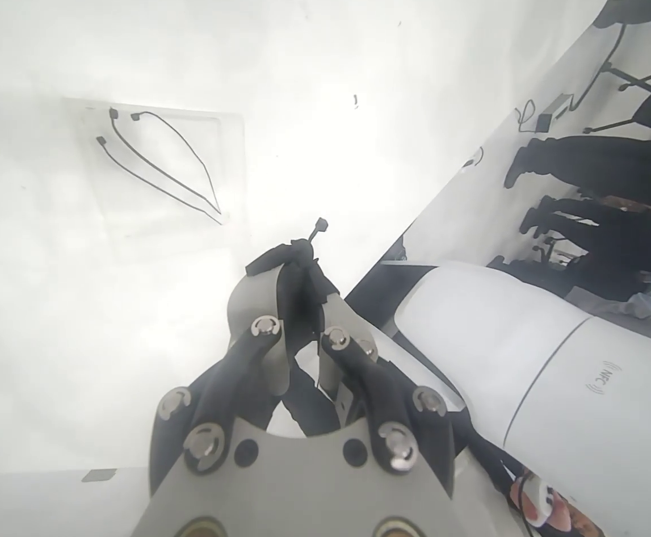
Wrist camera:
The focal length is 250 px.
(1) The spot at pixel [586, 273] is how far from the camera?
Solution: Depth: 233.2cm.
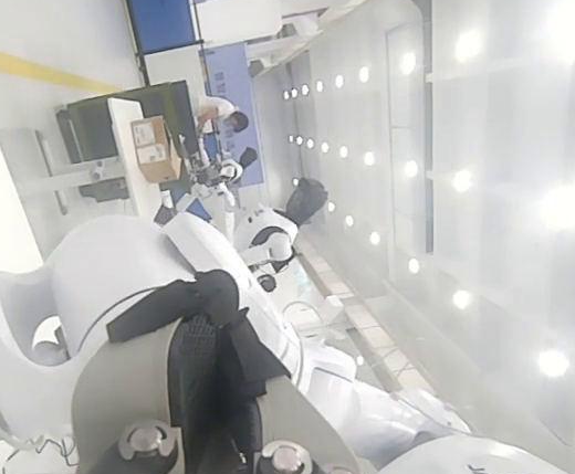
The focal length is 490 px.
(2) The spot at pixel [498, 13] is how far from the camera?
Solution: Depth: 559.9cm.
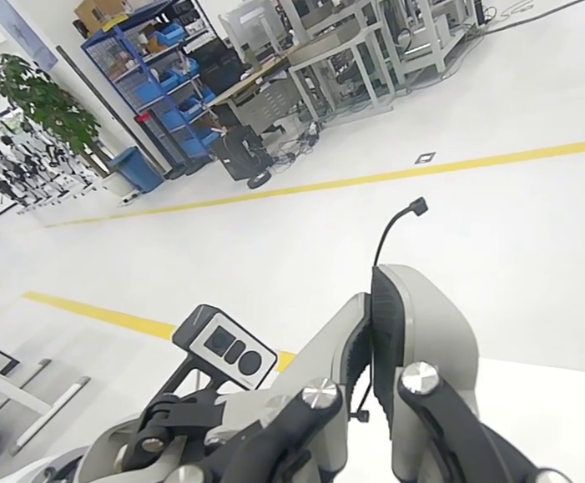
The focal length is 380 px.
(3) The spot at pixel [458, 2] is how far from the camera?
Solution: Depth: 367.9cm.
